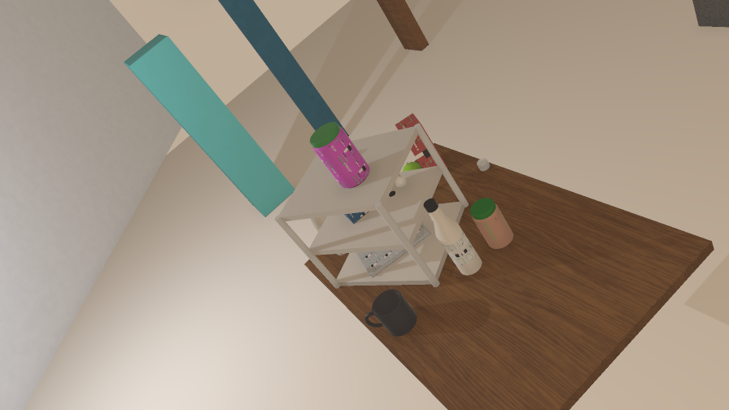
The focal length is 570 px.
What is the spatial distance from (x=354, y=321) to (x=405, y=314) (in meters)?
1.185

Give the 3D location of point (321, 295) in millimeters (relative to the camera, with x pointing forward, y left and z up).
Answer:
(2758, 208, -443)

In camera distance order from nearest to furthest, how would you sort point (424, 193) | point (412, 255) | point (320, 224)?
point (412, 255) < point (424, 193) < point (320, 224)

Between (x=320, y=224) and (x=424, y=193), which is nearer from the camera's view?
(x=424, y=193)

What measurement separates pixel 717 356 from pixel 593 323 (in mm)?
743

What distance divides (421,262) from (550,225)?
0.326m

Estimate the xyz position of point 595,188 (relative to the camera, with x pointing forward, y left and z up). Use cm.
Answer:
(230.0, -93.9, 6.8)

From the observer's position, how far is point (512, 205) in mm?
1496

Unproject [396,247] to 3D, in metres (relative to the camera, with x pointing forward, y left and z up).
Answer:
(1.383, -0.079, -0.105)

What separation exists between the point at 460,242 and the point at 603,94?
1750 millimetres

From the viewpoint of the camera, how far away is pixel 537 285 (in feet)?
4.151

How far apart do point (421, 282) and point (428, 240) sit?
0.460ft

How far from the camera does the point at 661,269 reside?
1130mm

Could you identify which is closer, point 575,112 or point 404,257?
point 404,257

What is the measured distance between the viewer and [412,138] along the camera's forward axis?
1422 mm

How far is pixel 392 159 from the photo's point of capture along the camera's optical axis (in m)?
1.387

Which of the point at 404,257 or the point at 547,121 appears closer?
the point at 404,257

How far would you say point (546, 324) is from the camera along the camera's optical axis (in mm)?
1183

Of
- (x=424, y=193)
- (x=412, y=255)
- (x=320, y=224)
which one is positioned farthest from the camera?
(x=320, y=224)

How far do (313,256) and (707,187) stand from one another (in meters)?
1.450

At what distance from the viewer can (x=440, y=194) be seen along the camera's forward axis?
169.8 centimetres

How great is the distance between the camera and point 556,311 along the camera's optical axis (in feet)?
3.909

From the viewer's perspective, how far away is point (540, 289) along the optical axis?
1254 mm
